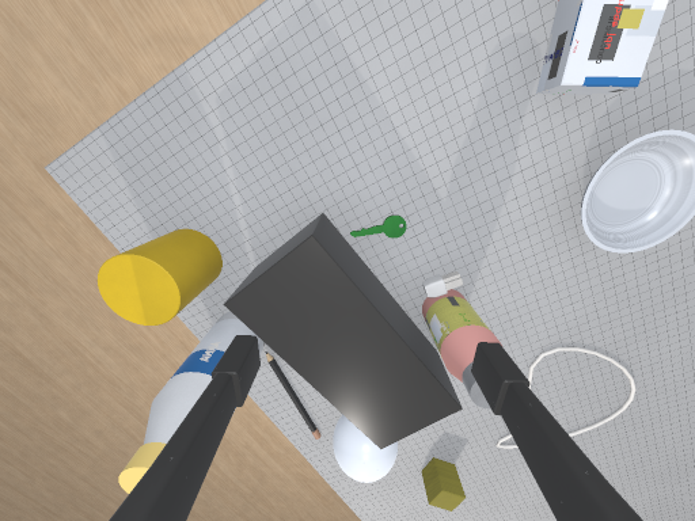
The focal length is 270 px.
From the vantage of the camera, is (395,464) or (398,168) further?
(395,464)

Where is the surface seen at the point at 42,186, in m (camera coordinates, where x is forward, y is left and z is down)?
(0.830, 0.948, -0.230)

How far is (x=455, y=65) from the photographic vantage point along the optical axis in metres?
0.185

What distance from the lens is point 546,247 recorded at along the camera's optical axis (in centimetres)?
23.2

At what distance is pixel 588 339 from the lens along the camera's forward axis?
0.267 m

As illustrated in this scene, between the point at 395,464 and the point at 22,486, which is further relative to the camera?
the point at 22,486

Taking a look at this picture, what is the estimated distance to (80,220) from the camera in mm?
868

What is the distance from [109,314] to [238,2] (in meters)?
1.098

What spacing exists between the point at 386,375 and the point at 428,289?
0.266ft

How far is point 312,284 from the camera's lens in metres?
0.172

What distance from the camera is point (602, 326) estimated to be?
0.261 metres

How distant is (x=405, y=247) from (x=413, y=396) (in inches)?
4.73

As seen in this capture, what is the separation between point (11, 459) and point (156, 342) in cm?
115.5

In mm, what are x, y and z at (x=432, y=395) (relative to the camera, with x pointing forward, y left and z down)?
(206, -66, 104)

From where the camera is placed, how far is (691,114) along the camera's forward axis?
19.4cm

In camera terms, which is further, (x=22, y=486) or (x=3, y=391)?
(x=22, y=486)

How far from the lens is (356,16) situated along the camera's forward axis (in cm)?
17.6

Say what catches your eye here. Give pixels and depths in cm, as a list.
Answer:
- box [345, 335]: 18.7 cm
- bowl [641, 193]: 21.1 cm
- cylinder [159, 276]: 17.5 cm
- pencil [293, 395]: 29.1 cm
- key [386, 228]: 22.5 cm
- plug [441, 284]: 23.1 cm
